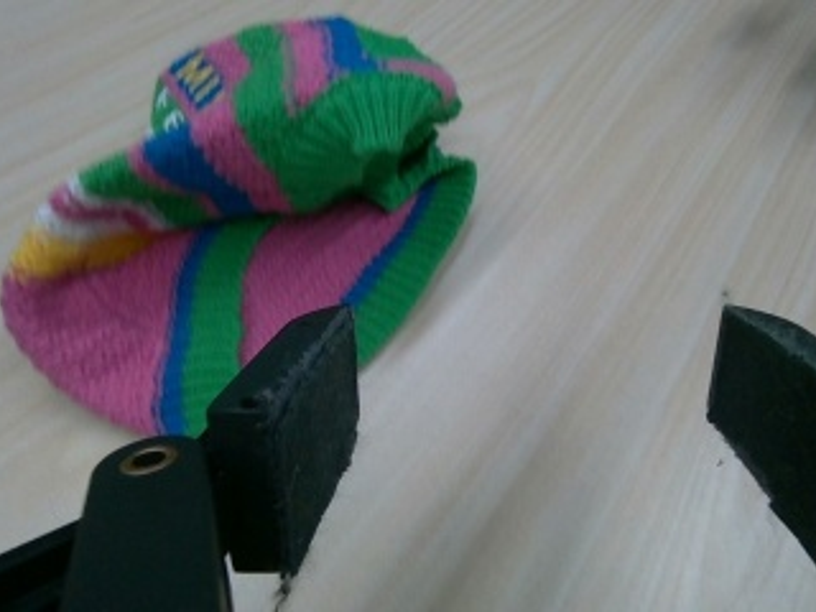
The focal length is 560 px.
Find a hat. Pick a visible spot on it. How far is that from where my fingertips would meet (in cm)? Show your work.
Where the fingertips would meet: at (534, 343), depth: about 11.4 cm
Hat: at (240, 218), depth: about 20.8 cm
Forward = object depth - fingertip depth = 20.8 - 11.4 = 9.4 cm
Right of the fingertips: about -10.2 cm
Down from the fingertips: about -4.1 cm
Total distance = sqrt(forward^2 + right^2 + down^2) = sqrt(9.4^2 + (-10.2)^2 + (-4.1)^2) = 14.5 cm
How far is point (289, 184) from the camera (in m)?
0.19
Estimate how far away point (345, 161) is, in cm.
18.9
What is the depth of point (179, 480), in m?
0.06
